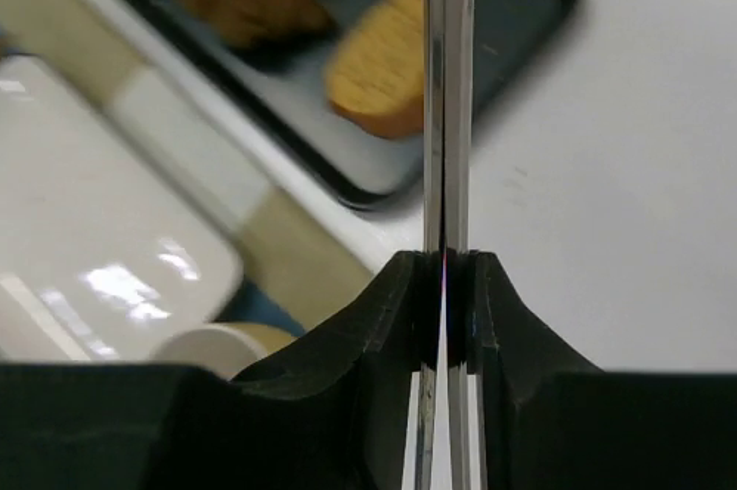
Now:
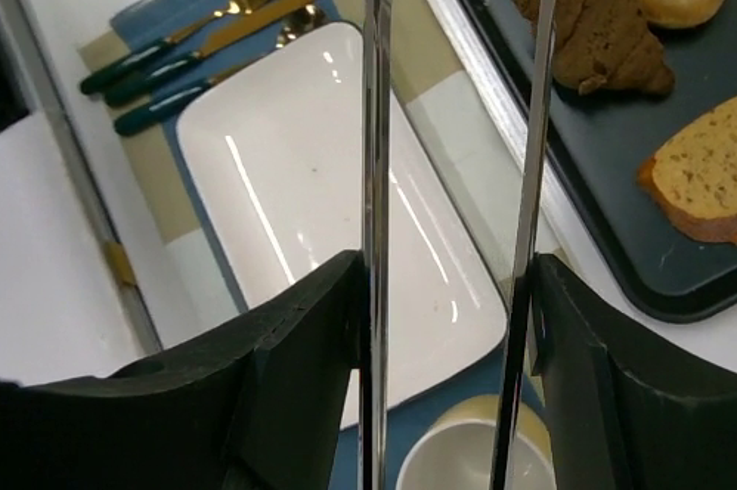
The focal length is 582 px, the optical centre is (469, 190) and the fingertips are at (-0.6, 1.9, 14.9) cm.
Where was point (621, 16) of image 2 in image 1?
out of view
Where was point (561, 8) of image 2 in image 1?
out of view
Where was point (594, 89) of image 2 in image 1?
[259, 40]
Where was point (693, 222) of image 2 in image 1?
[381, 122]
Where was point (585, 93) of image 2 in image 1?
[255, 47]
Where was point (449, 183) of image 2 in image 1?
[168, 169]
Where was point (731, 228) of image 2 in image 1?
[412, 115]
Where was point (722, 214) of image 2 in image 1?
[399, 106]
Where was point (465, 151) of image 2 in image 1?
[174, 134]
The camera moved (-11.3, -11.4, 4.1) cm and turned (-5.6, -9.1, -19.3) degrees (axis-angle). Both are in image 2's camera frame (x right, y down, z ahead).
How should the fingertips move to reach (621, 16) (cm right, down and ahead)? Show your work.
Match in image 1: out of view, so can't triangulate
Estimated depth ≈ 35.0 cm
Right of the camera = (x - centre x) · depth / focal length = (621 - 469) · 35.0 / 582 = 9.1 cm
Down from the camera = (y - centre y) · depth / focal length = (16 - 190) · 35.0 / 582 = -10.5 cm
From the fingertips = (right, down, depth) - fingertips = (9.1, -10.5, 35.0) - (-0.6, 1.9, 14.9) = (9.7, -12.4, 20.1) cm
Between the fingers? no
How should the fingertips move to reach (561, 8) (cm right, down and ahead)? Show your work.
Match in image 1: out of view, so can't triangulate
Estimated depth ≈ 34.6 cm
Right of the camera = (x - centre x) · depth / focal length = (561 - 469) · 34.6 / 582 = 5.5 cm
Down from the camera = (y - centre y) · depth / focal length = (8 - 190) · 34.6 / 582 = -10.8 cm
From the fingertips = (right, down, depth) - fingertips = (5.5, -10.8, 34.6) - (-0.6, 1.9, 14.9) = (6.1, -12.7, 19.7) cm
Between the fingers? no
